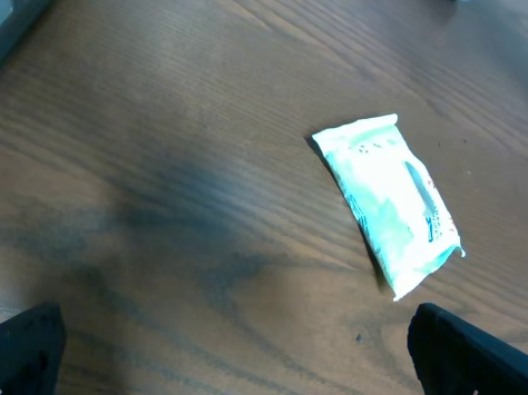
Input: how wide would u say the white wipes pack @ (389, 189) is
Use a full sentence.
Output: The white wipes pack @ (389, 189) is approximately 6.0 cm in width.
Input: How big is the white wipes pack @ (389, 189) along its longest side? Use a full sentence.
Output: The length of the white wipes pack @ (389, 189) is about 11.9 cm.
Input: The white wipes pack @ (389, 189) is how far from the camera? Use a full sentence.
Output: The depth of the white wipes pack @ (389, 189) is 24.5 cm.
